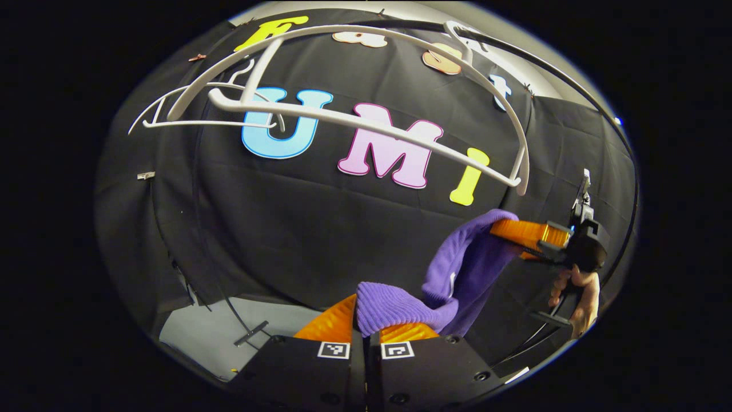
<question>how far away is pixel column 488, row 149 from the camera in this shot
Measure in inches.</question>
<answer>Roughly 24.7 in</answer>
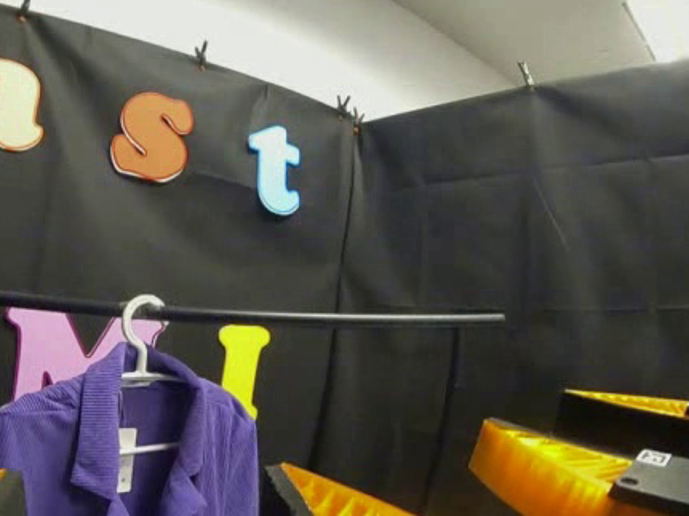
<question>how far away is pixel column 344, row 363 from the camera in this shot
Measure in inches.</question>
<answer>Roughly 54.7 in</answer>
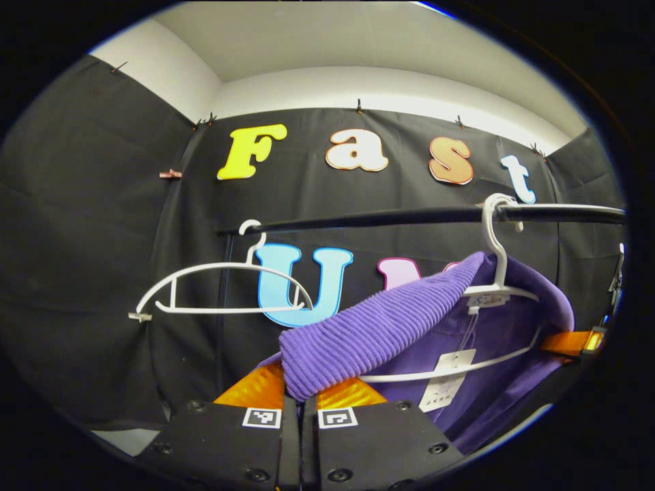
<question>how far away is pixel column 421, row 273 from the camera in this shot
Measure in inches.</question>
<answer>Roughly 26.0 in</answer>
